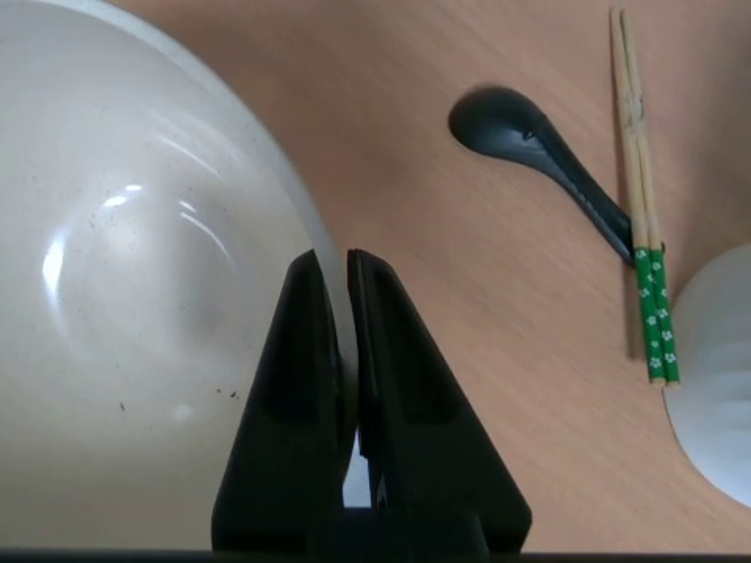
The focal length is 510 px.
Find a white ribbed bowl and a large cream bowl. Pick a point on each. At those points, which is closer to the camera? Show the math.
White ribbed bowl: at (750, 390), depth ≈ 22.4 cm
Large cream bowl: at (38, 268), depth ≈ 16.4 cm
Depths: 16.4 < 22.4
Closer: large cream bowl
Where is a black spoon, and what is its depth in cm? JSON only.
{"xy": [538, 141], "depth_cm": 26.8}
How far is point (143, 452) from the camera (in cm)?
16.4
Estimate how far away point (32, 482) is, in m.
0.153
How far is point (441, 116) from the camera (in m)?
0.298
